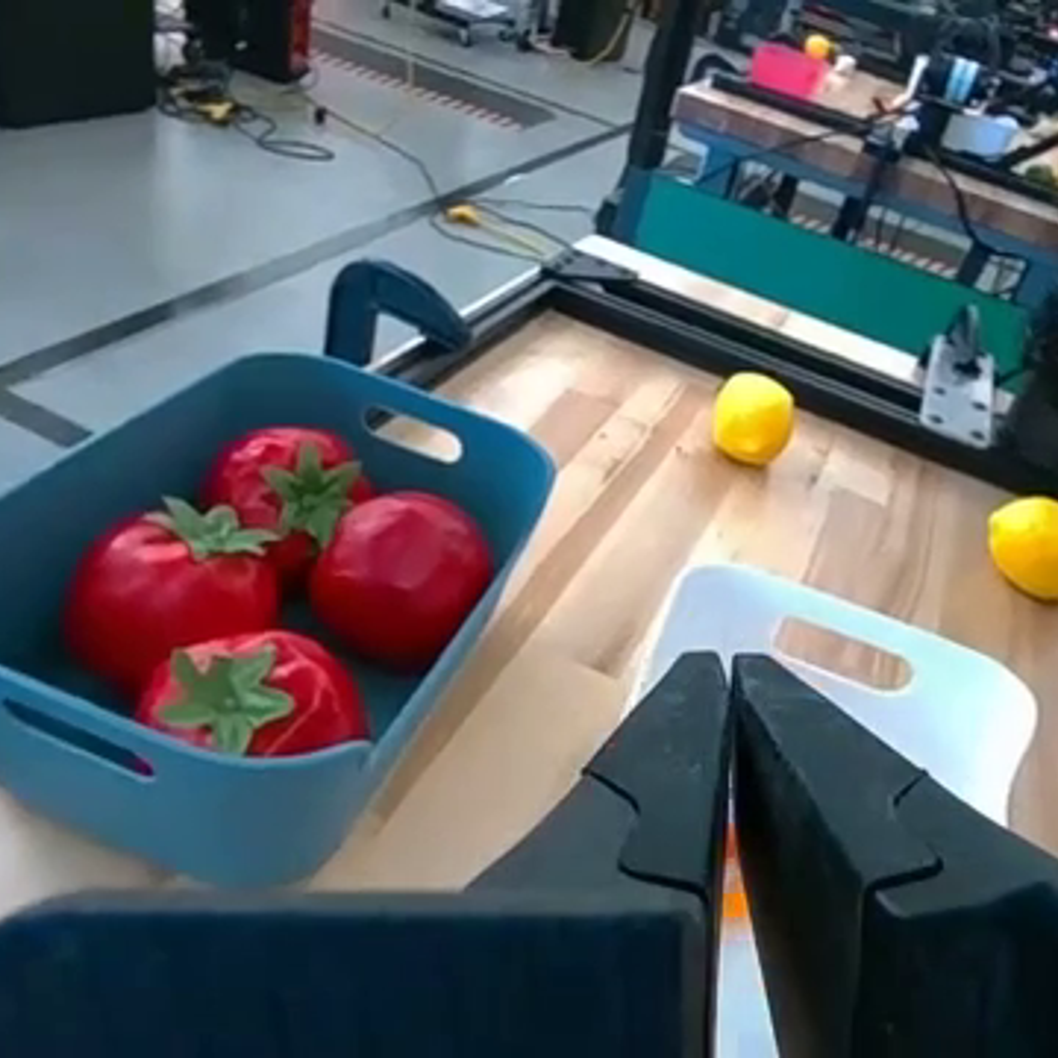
Query: In standard image coordinates, is the x value of the lemon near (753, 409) greater than half the image width?
Result: yes
Query: To push the lemon aside, should the gripper travel along the right or left part of the frame?
Result: right
